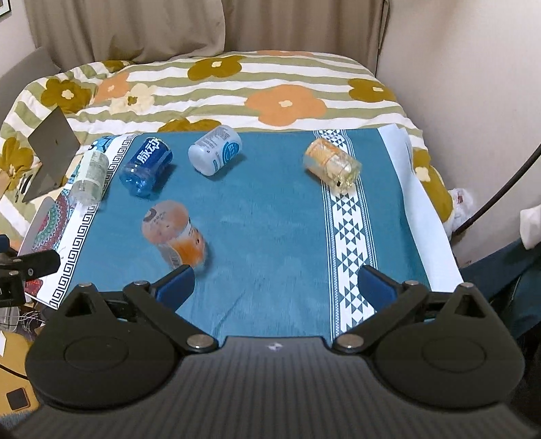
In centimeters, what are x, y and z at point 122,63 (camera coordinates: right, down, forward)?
(-95.2, -97.8, 119.0)

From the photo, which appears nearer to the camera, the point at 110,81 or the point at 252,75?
the point at 252,75

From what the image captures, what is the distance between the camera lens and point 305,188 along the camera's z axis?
0.41 meters

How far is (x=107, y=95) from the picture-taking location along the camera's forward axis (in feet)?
3.22

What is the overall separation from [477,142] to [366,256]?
0.67 meters

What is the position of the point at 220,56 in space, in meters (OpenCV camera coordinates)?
(-0.255, -0.820, 1.083)

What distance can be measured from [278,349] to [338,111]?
90.6cm

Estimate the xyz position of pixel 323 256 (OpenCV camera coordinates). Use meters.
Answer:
(0.072, 0.050, 0.340)

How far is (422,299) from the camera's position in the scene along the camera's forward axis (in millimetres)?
74

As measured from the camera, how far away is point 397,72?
102.0 cm

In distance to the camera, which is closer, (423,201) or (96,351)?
(96,351)

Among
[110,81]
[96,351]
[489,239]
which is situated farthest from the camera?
[110,81]

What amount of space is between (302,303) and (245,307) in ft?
0.23

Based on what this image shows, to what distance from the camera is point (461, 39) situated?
51.8 cm

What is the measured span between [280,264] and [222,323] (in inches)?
4.27

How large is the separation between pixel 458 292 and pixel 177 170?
17.43 inches

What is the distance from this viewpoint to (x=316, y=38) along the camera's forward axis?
1.19 m

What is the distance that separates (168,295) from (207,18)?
4.584 feet

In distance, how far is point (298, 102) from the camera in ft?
2.82

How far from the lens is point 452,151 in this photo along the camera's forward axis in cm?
74.1

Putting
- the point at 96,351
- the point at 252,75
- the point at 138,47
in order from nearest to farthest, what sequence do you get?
1. the point at 96,351
2. the point at 252,75
3. the point at 138,47

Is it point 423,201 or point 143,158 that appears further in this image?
point 143,158

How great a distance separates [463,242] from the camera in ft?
2.41
